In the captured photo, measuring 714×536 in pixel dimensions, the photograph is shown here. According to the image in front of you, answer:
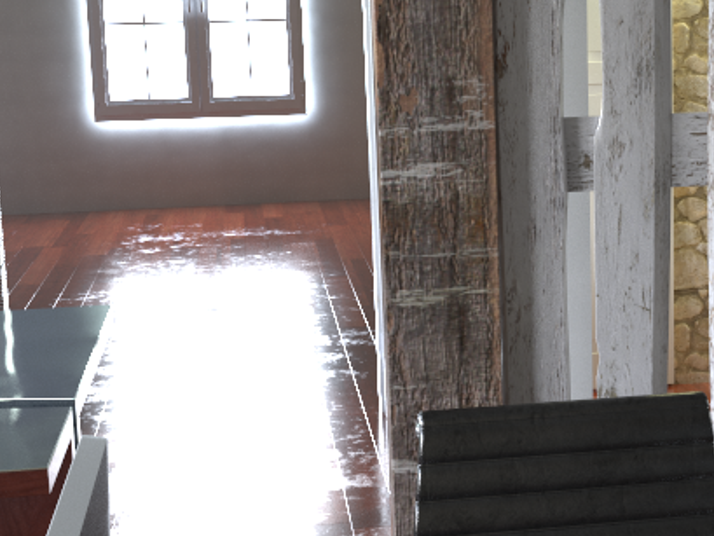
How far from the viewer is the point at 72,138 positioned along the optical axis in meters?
12.0

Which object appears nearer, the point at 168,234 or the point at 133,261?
the point at 133,261

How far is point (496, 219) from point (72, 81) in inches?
391

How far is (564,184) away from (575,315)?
0.39 meters

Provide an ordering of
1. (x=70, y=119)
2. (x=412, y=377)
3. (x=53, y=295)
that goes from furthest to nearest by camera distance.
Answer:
(x=70, y=119)
(x=53, y=295)
(x=412, y=377)

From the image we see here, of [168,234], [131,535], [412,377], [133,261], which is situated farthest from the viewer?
[168,234]

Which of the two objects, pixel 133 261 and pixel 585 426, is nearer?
pixel 585 426

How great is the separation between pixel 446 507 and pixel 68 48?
33.5 feet

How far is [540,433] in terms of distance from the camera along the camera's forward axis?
7.02 feet

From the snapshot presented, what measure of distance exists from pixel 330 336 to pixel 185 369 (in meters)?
0.82

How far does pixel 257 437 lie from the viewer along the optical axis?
574 centimetres

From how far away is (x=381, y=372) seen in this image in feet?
19.5

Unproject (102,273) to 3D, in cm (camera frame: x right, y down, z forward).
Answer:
(-149, 3, 935)

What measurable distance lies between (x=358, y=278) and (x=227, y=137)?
3.57 meters

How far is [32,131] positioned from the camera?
12.0m

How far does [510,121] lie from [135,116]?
9.73m

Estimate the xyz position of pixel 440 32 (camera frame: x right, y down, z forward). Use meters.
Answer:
(0.13, -0.35, 2.33)

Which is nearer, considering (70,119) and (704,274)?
(704,274)

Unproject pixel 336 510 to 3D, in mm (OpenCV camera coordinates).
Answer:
(-63, 761, 4882)

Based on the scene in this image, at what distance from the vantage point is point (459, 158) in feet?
7.75

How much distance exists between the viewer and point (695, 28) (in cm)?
594

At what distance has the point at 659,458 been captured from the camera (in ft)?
7.06

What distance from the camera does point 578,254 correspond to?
2720 millimetres
